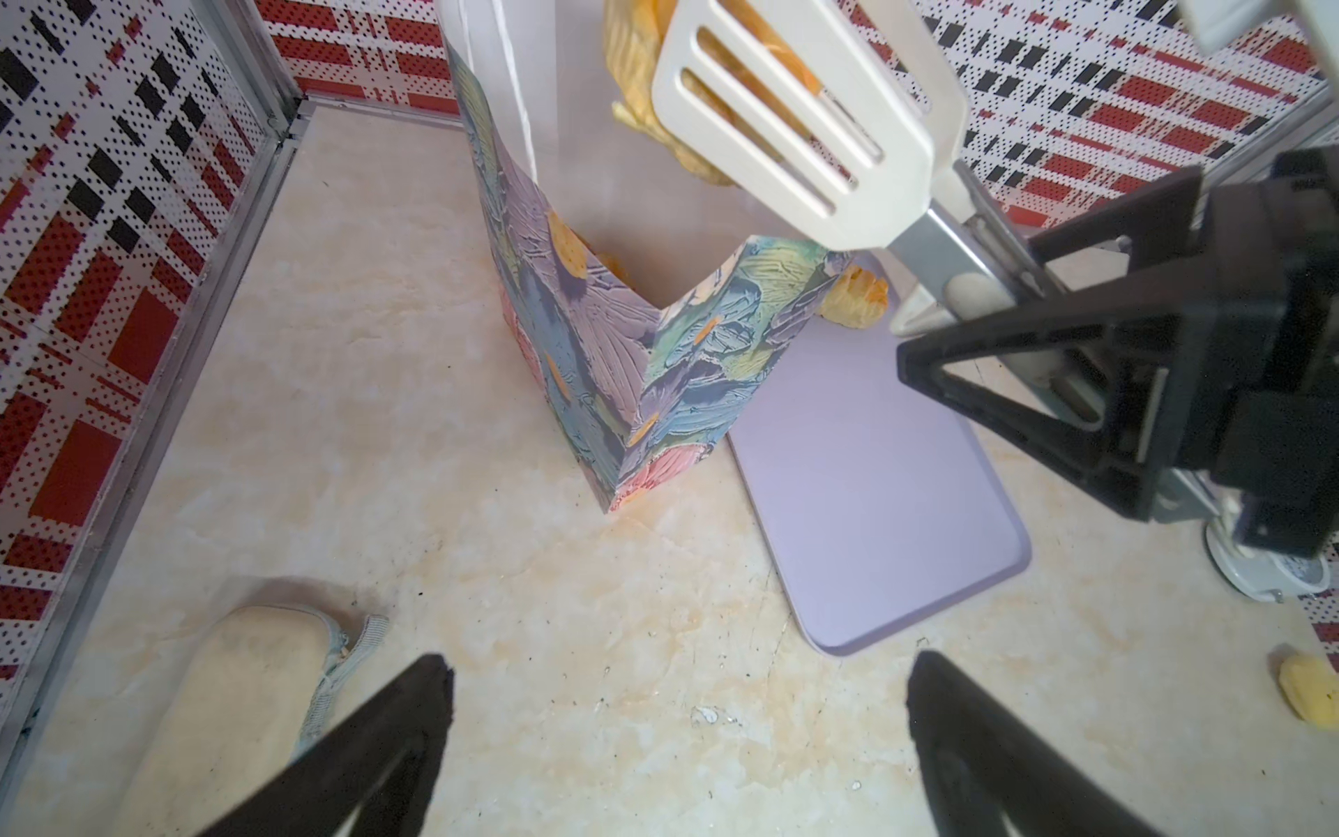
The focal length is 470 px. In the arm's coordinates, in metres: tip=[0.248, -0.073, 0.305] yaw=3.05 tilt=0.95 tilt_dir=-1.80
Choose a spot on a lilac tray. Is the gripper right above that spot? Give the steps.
Lilac tray: pixel (895, 530)
Where the gripper would land: (600, 674)
Error right in the picture ≈ 0.271 m
Error up in the picture ≈ 0.112 m
Picture right, in the arm's axes = (cos(yaw), sin(yaw)) = (cos(3.05), sin(3.05)) = (-0.996, 0.091)
Picture up, in the arm's axes = (-sin(yaw), cos(yaw)) = (-0.091, -0.996)
Move = error right * picture right + error up * picture up = 0.271 * (-0.996, 0.091) + 0.112 * (-0.091, -0.996) = (-0.280, -0.087) m
Goal = tip + move = (0.248, -0.073) + (-0.280, -0.087) = (-0.032, -0.160) m
Length of the move = sqrt((-0.280)^2 + (-0.087)^2) = 0.293 m
Lined up (within 0.02 m)? 0.293 >= 0.02, so no
